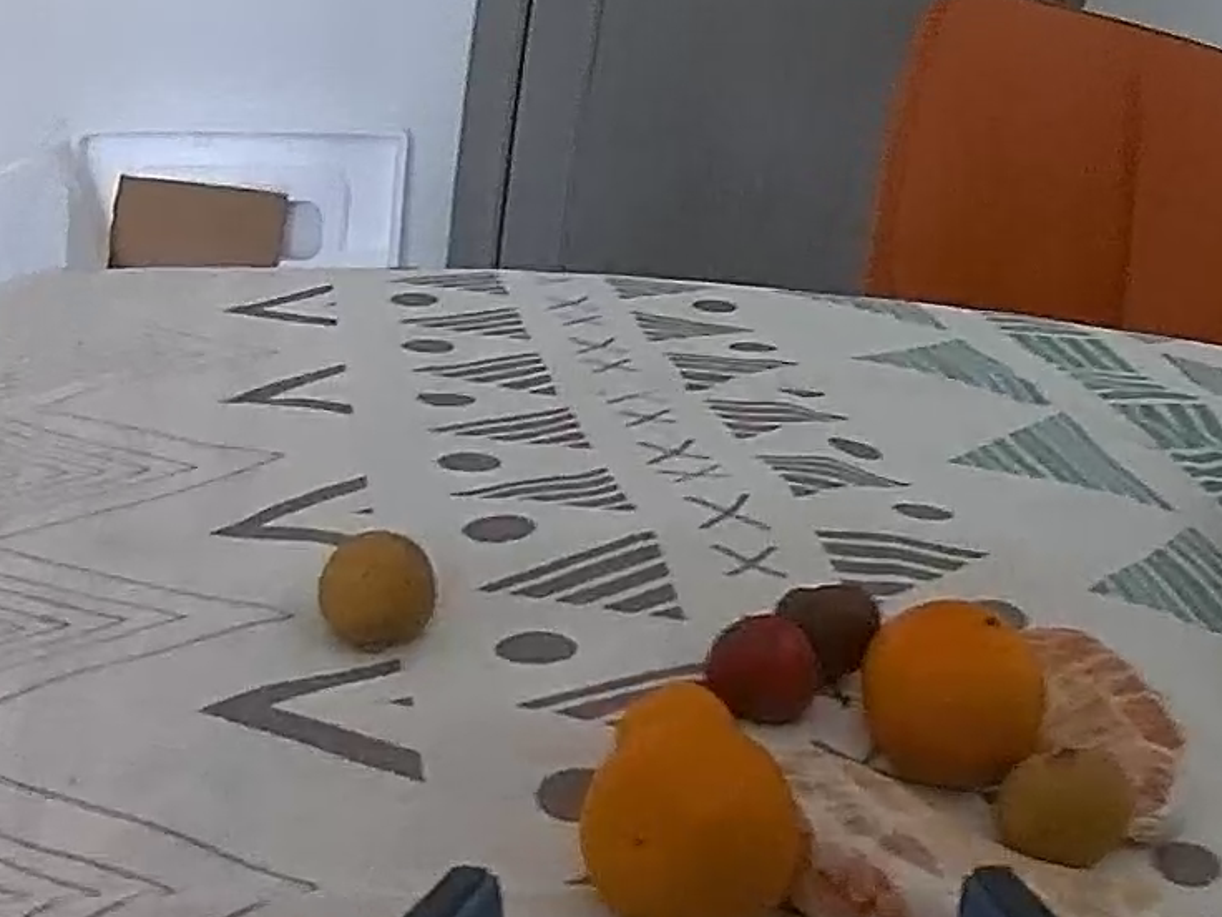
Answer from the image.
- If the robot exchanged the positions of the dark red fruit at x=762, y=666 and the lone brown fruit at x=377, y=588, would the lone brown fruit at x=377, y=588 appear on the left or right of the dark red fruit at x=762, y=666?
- Right
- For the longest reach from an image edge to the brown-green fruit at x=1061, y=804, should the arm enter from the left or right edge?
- Left
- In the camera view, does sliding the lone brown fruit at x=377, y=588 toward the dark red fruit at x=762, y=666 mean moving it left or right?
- Right
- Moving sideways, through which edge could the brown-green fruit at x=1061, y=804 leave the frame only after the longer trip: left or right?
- Left
